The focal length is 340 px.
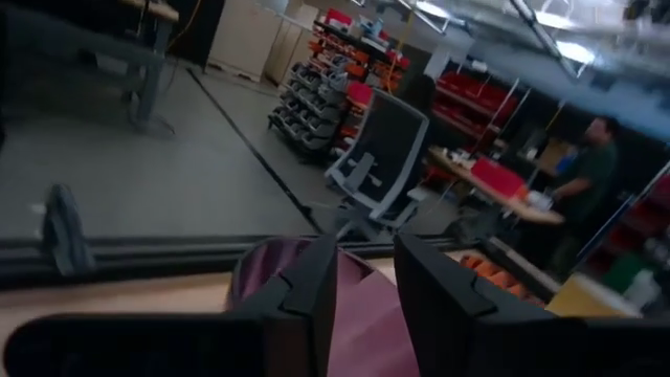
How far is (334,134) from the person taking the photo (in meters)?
3.186

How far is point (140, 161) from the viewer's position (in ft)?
6.646

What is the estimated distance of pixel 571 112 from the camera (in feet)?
12.522

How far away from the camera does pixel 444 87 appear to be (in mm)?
4545

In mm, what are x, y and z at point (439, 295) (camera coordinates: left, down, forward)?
(-21, 22, 70)

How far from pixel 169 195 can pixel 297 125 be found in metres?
1.636

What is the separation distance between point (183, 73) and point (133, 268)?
4204 mm

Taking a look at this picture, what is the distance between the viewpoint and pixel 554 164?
3678mm

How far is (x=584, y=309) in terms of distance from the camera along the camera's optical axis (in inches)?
18.93

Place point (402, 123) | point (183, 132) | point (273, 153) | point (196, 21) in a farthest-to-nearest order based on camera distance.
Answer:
point (196, 21), point (273, 153), point (183, 132), point (402, 123)

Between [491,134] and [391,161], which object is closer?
[391,161]

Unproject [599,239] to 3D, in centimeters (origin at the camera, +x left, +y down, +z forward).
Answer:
(-272.7, 49.7, 348.7)

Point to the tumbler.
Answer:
(364,323)

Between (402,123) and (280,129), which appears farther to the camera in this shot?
(280,129)

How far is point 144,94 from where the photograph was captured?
2.263 metres

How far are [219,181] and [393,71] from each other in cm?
191.1

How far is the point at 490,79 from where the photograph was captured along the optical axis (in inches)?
167.69

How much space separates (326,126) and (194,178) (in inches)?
53.01
